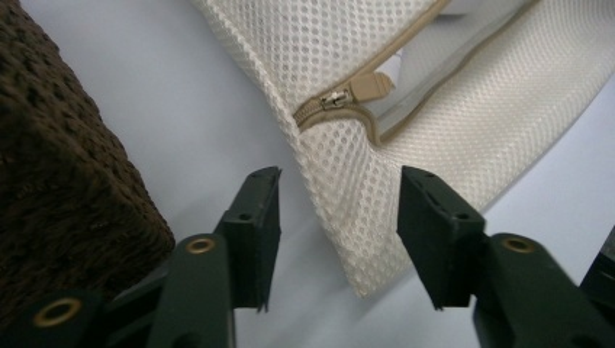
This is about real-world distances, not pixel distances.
The Euclidean distance from the spot at [70, 279] to the spot at [493, 148] measures 187 mm.
The Euclidean distance from the spot at [563, 174] to the spot at [109, 132] measures 225 mm.
The Euclidean distance from the spot at [579, 68] to the spot at [570, 176] measures 80 mm.
The spot at [563, 174] appears at a camera distance of 161 mm.
The spot at [70, 279] has a depth from the camera of 98 mm.
The spot at [477, 123] is at a depth of 168 mm.
Along the camera's viewing axis, the spot at [570, 176] is 161 mm out.
Between the spot at [579, 68] and the spot at [493, 148], the one more in the foreground is the spot at [493, 148].
